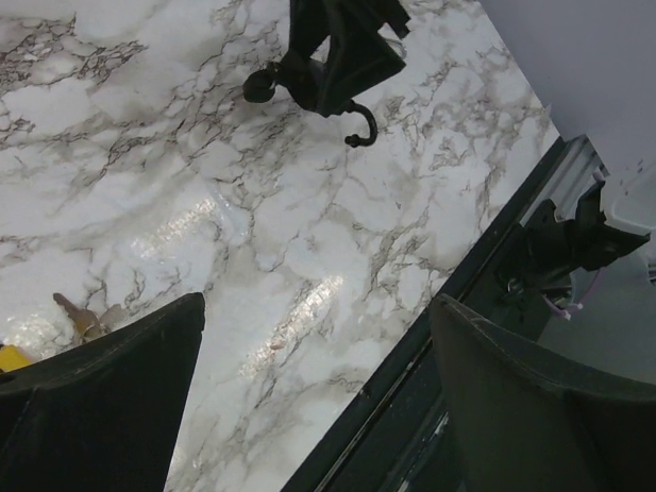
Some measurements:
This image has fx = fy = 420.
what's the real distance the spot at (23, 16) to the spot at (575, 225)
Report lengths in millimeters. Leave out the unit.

606

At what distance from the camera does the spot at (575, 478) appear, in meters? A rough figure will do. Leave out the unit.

0.06

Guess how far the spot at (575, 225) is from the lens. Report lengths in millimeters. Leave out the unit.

521

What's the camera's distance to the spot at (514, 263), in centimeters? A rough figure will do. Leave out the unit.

57

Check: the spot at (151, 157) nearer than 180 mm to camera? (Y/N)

N

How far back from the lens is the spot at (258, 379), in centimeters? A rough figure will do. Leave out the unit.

36

